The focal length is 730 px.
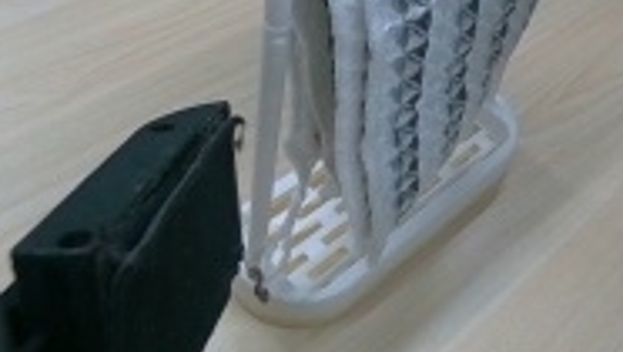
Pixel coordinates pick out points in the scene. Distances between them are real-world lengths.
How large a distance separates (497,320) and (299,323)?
89 millimetres

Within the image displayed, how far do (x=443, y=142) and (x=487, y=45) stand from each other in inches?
1.58

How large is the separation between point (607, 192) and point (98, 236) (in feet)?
1.175

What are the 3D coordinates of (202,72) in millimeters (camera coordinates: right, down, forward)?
(-58, -58, 411)

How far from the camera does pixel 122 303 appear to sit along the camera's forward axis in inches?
2.81

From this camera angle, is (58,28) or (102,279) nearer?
(102,279)

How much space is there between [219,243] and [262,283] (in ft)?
0.717

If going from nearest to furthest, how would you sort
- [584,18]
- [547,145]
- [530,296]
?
[530,296] < [547,145] < [584,18]

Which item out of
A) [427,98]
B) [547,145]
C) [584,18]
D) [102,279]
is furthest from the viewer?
[584,18]

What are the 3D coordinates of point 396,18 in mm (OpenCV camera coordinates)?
(24, -44, 200)

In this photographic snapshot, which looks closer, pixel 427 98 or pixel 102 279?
pixel 102 279

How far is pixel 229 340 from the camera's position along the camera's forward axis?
0.321m

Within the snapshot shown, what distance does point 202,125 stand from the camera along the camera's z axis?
92 mm

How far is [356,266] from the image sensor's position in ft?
1.040

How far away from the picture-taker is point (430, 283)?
0.341m

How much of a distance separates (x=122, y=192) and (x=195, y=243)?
0.012 m

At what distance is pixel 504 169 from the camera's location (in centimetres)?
36.4

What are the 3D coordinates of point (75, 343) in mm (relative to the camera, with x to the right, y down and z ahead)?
(-20, 15, 71)

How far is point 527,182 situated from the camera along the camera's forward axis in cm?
38.0

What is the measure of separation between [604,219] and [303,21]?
234mm

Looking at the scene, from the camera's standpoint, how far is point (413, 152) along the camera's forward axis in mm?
249

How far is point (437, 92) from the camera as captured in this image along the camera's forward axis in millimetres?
245

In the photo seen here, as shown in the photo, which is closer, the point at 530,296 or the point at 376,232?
the point at 376,232
